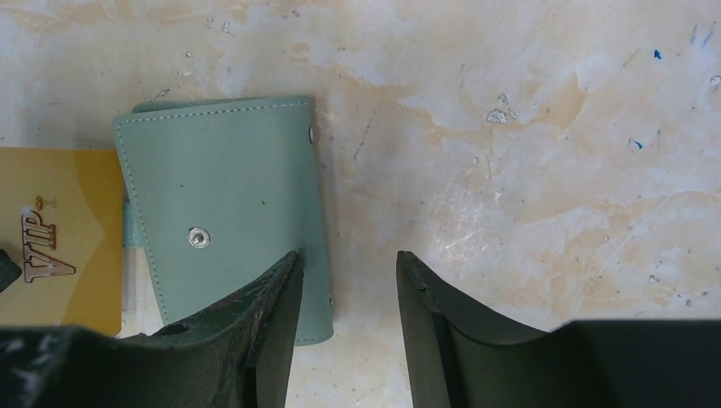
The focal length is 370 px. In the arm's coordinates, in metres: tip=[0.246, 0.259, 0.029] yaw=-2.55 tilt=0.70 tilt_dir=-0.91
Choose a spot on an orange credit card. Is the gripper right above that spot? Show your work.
Orange credit card: at (59, 230)
Where the gripper would land: (353, 246)
Error right in the picture: about -0.112 m
Error up in the picture: about 0.011 m
Picture right, in the arm's axes = (cos(yaw), sin(yaw)) = (cos(-2.55), sin(-2.55)) = (-0.830, -0.558)
Picture up, in the arm's axes = (-sin(yaw), cos(yaw)) = (0.558, -0.830)
Move = error right * picture right + error up * picture up = -0.112 * (-0.830, -0.558) + 0.011 * (0.558, -0.830) = (0.099, 0.053) m
Goal = tip + move = (0.246, 0.259) + (0.099, 0.053) = (0.345, 0.312) m
Length of the move = sqrt(0.099^2 + 0.053^2) = 0.112 m
Lined up (within 0.02 m)? 0.112 >= 0.02, so no
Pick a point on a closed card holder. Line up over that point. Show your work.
Closed card holder: at (225, 195)
Where the gripper would land: (353, 246)
Error right in the picture: about -0.050 m
Error up in the picture: about 0.024 m
Picture right, in the arm's axes = (cos(yaw), sin(yaw)) = (cos(-2.55), sin(-2.55)) = (-0.830, -0.558)
Picture up, in the arm's axes = (-sin(yaw), cos(yaw)) = (0.558, -0.830)
Move = error right * picture right + error up * picture up = -0.050 * (-0.830, -0.558) + 0.024 * (0.558, -0.830) = (0.055, 0.008) m
Goal = tip + move = (0.246, 0.259) + (0.055, 0.008) = (0.301, 0.267) m
Length of the move = sqrt(0.055^2 + 0.008^2) = 0.056 m
Lined up to begin with (within 0.02 m)? 0.056 >= 0.02, so no
